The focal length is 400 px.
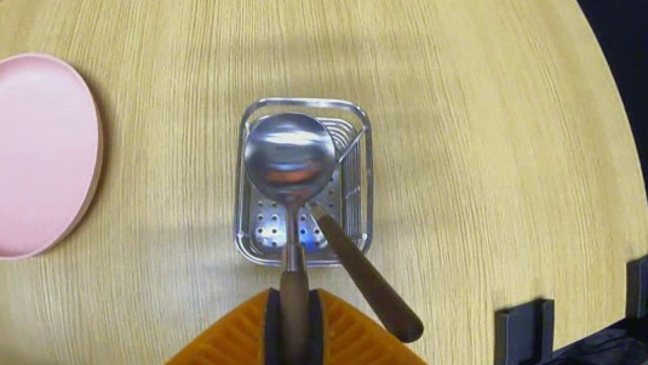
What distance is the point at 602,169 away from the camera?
13.37 inches

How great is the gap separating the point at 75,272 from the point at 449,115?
359 millimetres

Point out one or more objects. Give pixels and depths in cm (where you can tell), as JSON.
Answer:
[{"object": "pink plate", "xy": [17, 154], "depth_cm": 28.5}, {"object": "brown handle", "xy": [372, 278]}, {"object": "metal spoon", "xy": [288, 159]}, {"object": "wire cutlery holder", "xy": [357, 124]}]

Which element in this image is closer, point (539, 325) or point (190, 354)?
point (190, 354)

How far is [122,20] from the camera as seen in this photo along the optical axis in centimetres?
32.7

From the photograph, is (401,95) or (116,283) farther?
(401,95)

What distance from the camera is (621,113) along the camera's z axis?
357 mm

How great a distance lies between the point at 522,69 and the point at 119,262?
1.393 ft

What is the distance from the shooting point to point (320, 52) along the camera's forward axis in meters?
0.336

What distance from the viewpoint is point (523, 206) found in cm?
32.5

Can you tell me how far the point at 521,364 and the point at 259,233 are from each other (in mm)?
265

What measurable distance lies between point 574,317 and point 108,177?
457mm

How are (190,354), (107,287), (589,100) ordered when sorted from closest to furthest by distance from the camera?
(190,354) → (107,287) → (589,100)

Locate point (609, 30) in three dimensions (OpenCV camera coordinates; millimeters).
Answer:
(688, -372, 690)

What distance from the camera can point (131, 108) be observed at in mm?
309

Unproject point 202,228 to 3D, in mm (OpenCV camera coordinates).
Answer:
(-94, 43, 300)

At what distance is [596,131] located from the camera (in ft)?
1.136

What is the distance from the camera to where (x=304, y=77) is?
32.9 centimetres
